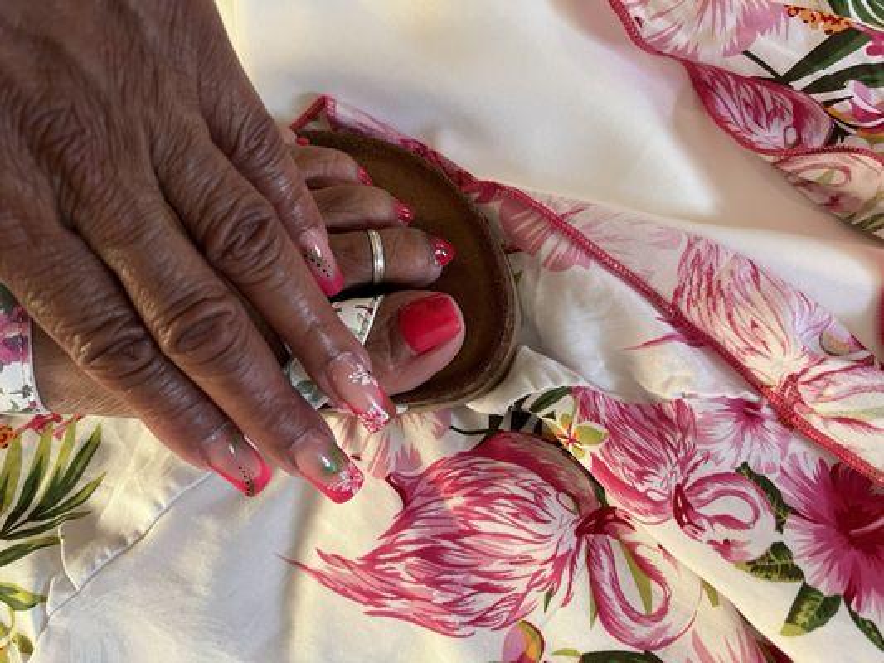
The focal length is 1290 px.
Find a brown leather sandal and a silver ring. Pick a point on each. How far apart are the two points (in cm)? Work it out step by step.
Brown leather sandal: pixel (458, 277), depth ~ 44.7 cm
Silver ring: pixel (377, 257), depth ~ 43.2 cm
Gap across the image ~ 2.8 cm
Depth gap = 44.7 - 43.2 = 1.5 cm
Total distance = sqrt(gap across the image**2 + depth gap**2) = sqrt(2.8**2 + 1.5**2) = 3.2 cm
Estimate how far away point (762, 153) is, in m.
0.43
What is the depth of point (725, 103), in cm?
44.2
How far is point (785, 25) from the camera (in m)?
0.42
